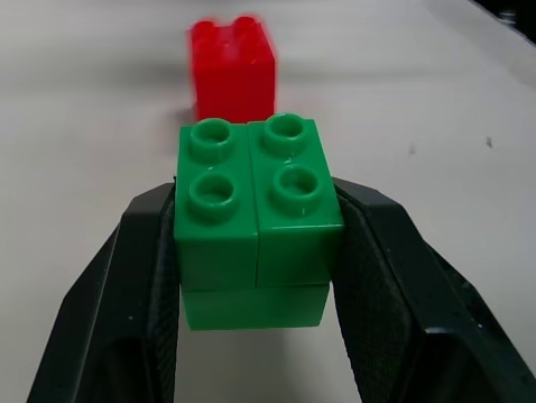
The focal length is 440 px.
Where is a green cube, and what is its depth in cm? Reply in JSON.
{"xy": [216, 227], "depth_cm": 8.0}
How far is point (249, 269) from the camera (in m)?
0.085
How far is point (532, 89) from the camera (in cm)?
19.0
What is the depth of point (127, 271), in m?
0.065
